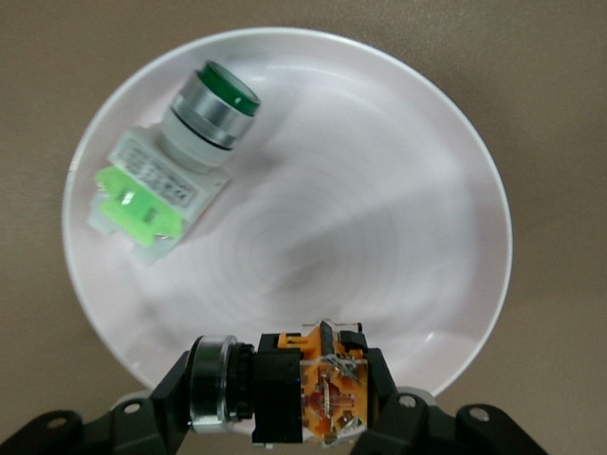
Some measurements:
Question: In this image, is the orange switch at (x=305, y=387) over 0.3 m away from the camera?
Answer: No

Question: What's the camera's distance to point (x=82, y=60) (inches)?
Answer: That's 5.8 in.

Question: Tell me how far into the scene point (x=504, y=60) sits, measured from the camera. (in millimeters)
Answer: About 136 mm.

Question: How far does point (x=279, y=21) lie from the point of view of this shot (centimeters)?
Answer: Roughly 13.8 cm.

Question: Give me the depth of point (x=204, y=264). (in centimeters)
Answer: The camera is 17.3 cm from point (x=204, y=264).

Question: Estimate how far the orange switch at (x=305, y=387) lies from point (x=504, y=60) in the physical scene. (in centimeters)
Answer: Close to 14.0 cm.

